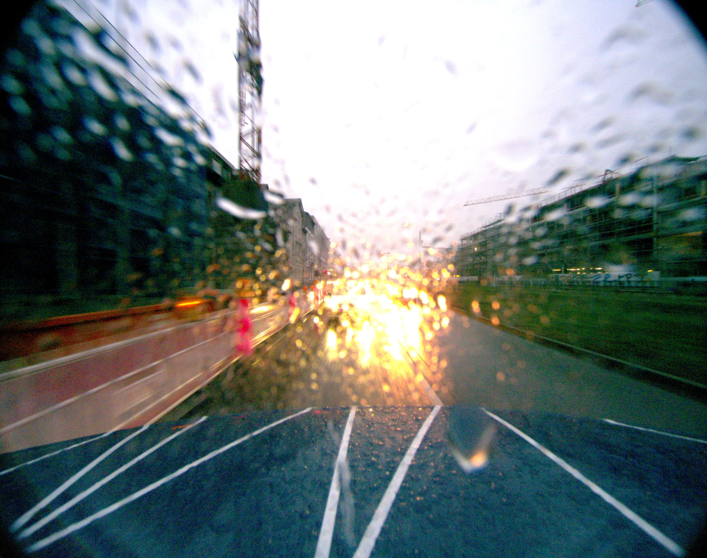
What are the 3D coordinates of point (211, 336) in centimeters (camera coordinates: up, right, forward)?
(-83, -219, 379)

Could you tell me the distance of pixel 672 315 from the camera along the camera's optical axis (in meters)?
11.3

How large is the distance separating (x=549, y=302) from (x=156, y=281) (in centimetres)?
2369

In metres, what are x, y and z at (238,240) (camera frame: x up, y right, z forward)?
(1.59, -4.56, 9.71)

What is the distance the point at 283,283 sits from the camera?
10743 mm

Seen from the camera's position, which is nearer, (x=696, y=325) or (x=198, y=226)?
(x=696, y=325)

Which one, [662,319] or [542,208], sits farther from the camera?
[542,208]

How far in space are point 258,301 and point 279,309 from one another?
247cm

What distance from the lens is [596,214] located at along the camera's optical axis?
5353 cm

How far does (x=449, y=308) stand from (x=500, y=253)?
80.0 m

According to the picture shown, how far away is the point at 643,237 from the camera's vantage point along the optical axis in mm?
39173

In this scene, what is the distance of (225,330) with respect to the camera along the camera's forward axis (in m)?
4.24

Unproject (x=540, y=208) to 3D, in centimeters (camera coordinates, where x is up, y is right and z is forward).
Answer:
(1823, 4600, 6164)

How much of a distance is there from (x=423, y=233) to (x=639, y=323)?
33837 mm

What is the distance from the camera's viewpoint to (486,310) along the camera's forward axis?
1146 cm

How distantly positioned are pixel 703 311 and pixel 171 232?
85.9 feet

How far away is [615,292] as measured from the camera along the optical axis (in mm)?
26510

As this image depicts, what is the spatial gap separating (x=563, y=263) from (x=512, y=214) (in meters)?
22.6

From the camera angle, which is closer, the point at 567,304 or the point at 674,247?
the point at 567,304

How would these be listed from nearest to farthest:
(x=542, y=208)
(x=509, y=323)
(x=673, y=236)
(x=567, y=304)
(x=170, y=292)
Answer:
(x=509, y=323)
(x=170, y=292)
(x=567, y=304)
(x=673, y=236)
(x=542, y=208)

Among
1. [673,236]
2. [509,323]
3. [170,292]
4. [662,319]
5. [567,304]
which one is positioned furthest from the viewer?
[673,236]

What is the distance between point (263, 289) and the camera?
10068mm

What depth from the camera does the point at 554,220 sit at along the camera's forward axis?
5910cm
